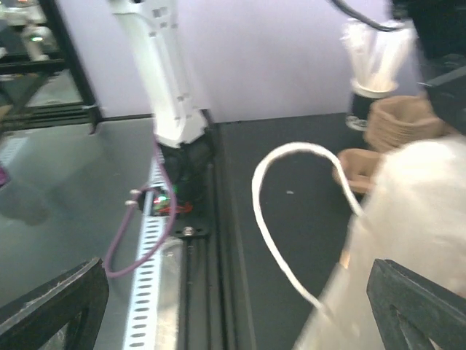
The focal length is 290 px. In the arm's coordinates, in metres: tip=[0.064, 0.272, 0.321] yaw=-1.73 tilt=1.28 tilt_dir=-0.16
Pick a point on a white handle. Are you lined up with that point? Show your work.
White handle: pixel (274, 250)
Going straight down, the gripper lands: below the picture
Offset right in the picture ~ 0.055 m
Offset up in the picture ~ 0.209 m
Picture right, in the arm's axes = (cos(yaw), sin(yaw)) = (cos(-1.73), sin(-1.73)) = (-0.159, -0.987)
Picture up, in the arm's axes = (-sin(yaw), cos(yaw)) = (0.987, -0.159)
Move = offset right * picture right + offset up * picture up = 0.055 * (-0.159, -0.987) + 0.209 * (0.987, -0.159) = (0.198, -0.088) m
New position = tip + move = (0.064, 0.272) + (0.198, -0.088) = (0.262, 0.184) m
Distance to move = sqrt(0.198**2 + (-0.088)**2) = 0.217 m
Lined up (within 0.02 m)? 0.217 >= 0.02, so no
